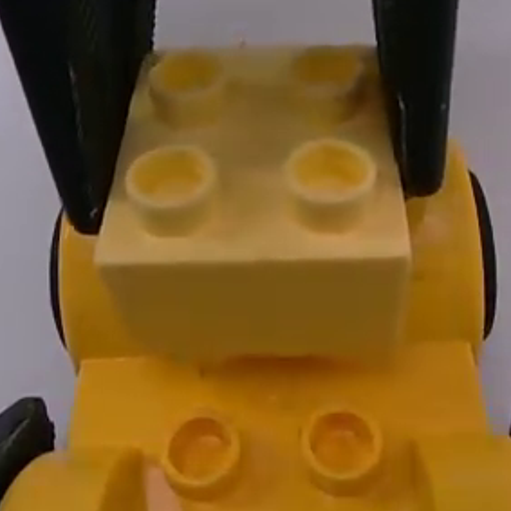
Question: Can I get the width of the pale block @ (255, 170)?
Answer: 1.3 inches

